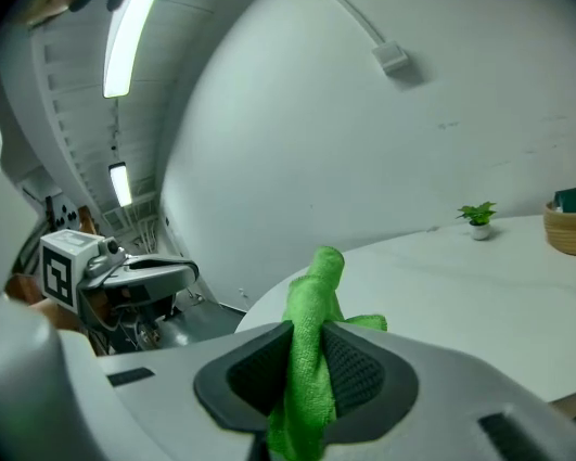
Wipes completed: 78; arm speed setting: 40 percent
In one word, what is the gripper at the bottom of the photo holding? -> Cloth
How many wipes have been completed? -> 78 wipes have been completed.
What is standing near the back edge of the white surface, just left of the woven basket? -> It is a small green plant in a white pot.
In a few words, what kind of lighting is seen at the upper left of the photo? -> Bright overhead strip lights
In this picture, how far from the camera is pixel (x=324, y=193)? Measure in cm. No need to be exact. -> 69 centimeters
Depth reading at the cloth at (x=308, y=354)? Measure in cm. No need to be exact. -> 9 centimeters
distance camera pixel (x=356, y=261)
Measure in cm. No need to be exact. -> 52 centimeters
